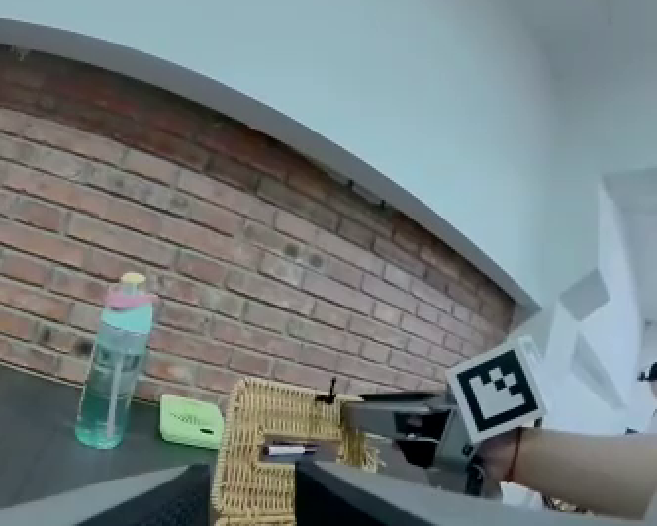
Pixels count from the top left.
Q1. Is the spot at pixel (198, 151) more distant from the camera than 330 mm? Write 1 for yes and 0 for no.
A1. 1

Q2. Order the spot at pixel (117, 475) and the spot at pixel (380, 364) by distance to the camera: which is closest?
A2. the spot at pixel (117, 475)

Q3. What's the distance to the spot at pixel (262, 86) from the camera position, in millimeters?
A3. 576 mm

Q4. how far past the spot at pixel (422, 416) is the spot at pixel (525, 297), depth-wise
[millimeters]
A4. 937 mm

